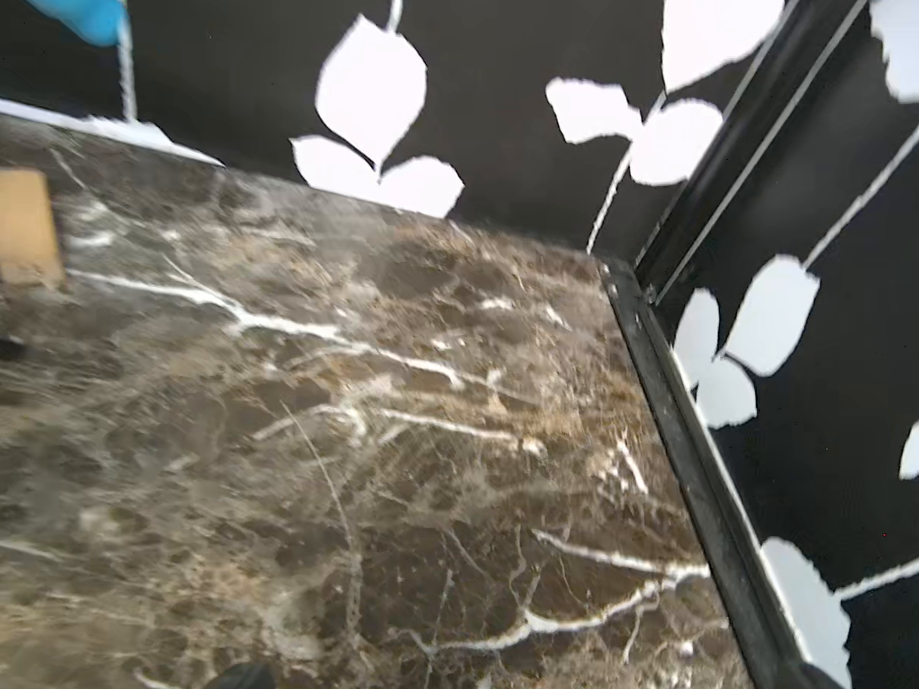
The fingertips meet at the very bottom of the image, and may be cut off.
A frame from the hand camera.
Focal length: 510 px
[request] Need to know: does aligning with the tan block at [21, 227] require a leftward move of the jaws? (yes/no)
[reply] yes
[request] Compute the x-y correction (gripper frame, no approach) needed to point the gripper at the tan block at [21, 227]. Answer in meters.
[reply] left by 0.267, up by 0.039
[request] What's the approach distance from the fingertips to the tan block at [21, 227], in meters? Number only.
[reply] 0.217
